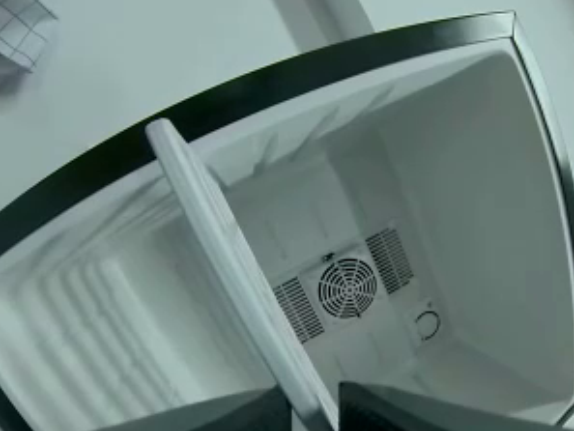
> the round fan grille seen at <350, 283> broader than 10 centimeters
no
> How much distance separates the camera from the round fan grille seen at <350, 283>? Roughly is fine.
about 39 centimeters
